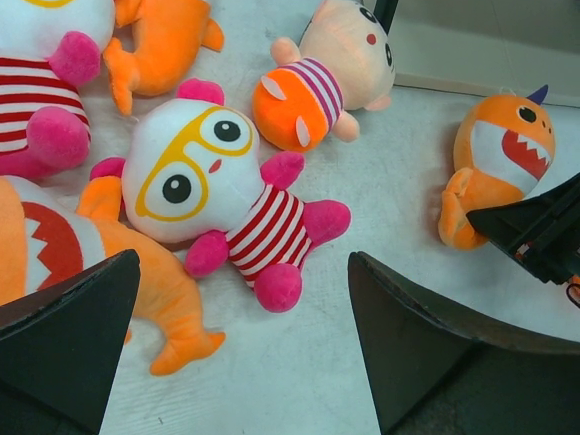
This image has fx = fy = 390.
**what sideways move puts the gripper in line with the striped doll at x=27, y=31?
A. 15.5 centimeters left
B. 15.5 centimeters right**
A. 15.5 centimeters left

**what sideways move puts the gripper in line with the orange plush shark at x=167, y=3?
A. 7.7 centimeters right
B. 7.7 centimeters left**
B. 7.7 centimeters left

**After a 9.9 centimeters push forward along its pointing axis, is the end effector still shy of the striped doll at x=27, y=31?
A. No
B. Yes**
B. Yes

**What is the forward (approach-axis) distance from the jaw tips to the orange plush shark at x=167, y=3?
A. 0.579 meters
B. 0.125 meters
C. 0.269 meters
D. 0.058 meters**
C. 0.269 meters

